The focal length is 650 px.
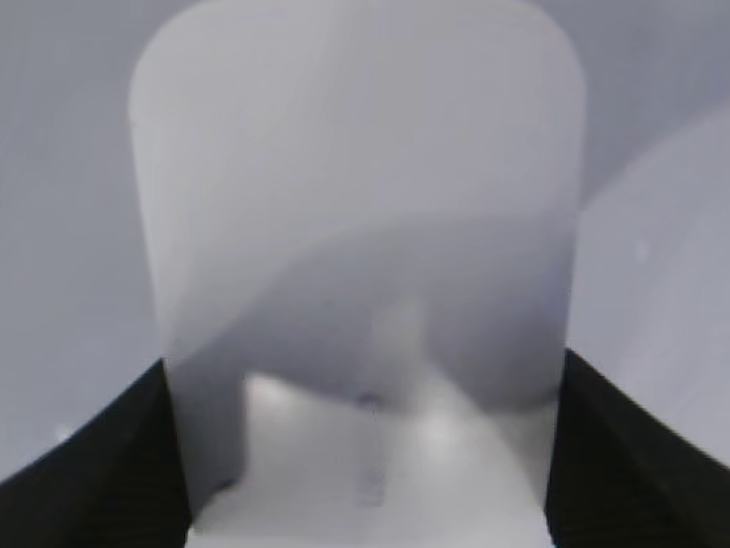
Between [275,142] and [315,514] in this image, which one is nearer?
[275,142]

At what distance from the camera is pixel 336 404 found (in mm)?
99

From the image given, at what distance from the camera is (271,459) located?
0.103m

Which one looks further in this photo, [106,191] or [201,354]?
[106,191]

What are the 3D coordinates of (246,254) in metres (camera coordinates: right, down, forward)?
(-0.016, -0.003, 0.090)

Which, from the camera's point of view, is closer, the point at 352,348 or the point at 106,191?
the point at 352,348

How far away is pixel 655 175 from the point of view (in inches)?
6.15

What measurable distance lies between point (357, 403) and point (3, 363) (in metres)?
0.103

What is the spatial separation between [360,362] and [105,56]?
8.4 centimetres

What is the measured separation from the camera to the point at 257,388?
0.322 ft

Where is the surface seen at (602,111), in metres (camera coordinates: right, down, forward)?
(0.055, -0.037, 0.148)

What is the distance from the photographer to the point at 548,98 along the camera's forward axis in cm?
8.5

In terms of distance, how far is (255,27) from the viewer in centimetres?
8.1

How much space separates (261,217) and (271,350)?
20mm

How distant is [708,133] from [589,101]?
3.2 centimetres

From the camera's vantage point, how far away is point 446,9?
0.264 ft

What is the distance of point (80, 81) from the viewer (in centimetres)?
13.2
